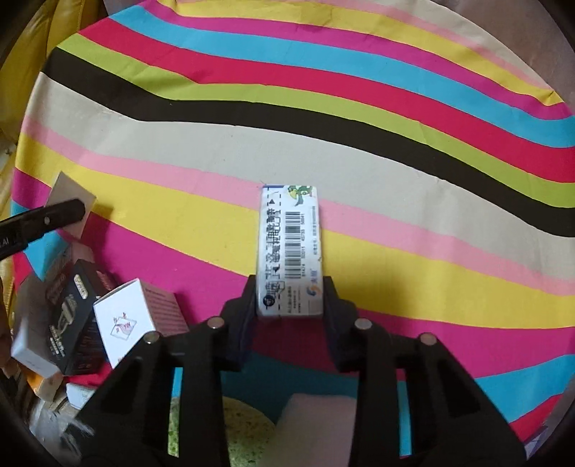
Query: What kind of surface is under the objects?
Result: A colourful striped cloth
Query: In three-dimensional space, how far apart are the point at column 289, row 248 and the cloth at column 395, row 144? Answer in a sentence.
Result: The distance from the point at column 289, row 248 to the cloth at column 395, row 144 is 152 millimeters.
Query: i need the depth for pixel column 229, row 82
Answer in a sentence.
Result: From the viewpoint of this photo, pixel column 229, row 82 is 236 millimeters away.
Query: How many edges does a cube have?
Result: A cube has twelve edges.
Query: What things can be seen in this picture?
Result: Small boxes, black gripper fingers, a striped cloth
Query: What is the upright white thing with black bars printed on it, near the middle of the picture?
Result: A small box with a barcode
